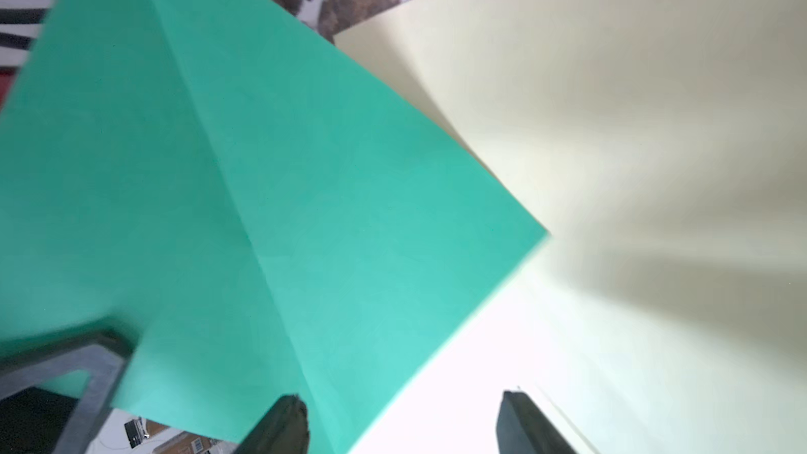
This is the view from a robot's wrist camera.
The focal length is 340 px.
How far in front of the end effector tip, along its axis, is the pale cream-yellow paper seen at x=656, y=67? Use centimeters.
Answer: 3.0
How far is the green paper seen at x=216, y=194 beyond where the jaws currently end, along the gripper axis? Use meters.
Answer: 0.044
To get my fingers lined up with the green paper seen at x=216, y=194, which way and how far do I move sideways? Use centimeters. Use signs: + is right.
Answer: -6.4
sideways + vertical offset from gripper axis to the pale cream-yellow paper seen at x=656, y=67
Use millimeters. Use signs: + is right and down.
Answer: 63, -81
